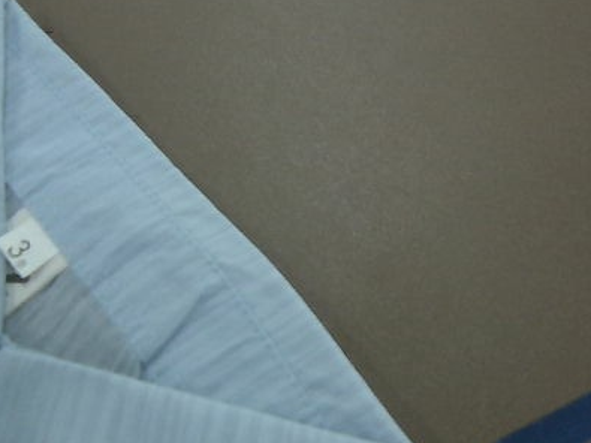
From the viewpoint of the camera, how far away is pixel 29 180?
8.25 inches

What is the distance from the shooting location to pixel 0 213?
8.02 inches

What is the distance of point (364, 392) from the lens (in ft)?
0.563

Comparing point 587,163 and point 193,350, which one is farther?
point 587,163

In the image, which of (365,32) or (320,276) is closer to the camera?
(320,276)

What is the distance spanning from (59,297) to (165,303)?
29 millimetres

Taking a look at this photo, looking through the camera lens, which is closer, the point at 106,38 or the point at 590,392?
the point at 590,392

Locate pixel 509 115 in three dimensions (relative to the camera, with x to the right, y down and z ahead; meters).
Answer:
(0.069, -0.034, 0.219)

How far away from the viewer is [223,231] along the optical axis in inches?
7.76

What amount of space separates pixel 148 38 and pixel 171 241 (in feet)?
0.274

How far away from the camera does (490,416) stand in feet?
0.566

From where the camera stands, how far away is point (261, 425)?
0.170m

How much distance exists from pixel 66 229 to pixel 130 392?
53mm

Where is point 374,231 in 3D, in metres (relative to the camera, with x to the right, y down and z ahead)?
(0.023, 0.003, 0.199)

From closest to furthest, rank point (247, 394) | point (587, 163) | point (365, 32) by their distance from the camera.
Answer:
point (247, 394) < point (587, 163) < point (365, 32)

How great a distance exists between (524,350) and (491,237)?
0.034 metres

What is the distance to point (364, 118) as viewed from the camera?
220mm

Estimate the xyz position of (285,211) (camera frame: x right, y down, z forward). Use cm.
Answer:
(-0.3, -0.3, 20.4)

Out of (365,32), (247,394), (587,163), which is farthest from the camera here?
(365,32)

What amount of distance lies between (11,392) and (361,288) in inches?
3.60

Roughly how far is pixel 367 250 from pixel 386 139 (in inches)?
1.58

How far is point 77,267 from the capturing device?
7.62 inches

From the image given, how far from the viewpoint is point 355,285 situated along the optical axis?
19.0 centimetres
